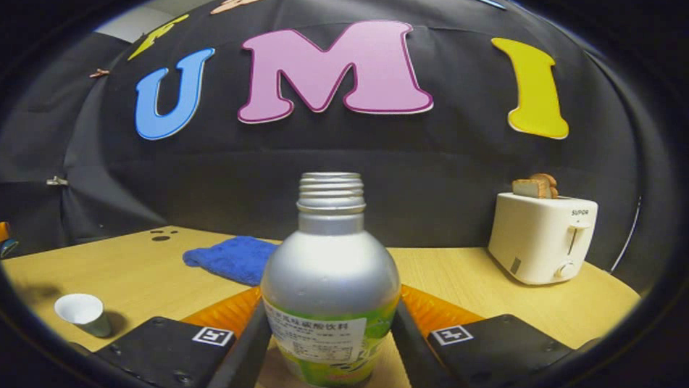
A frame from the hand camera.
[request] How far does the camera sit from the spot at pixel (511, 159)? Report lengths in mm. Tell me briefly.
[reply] 394 millimetres or so.
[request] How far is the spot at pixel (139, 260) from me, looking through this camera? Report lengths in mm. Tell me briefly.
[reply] Roughly 334 millimetres.
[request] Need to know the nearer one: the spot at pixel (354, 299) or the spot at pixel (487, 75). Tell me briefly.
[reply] The spot at pixel (354, 299), by the look of it.
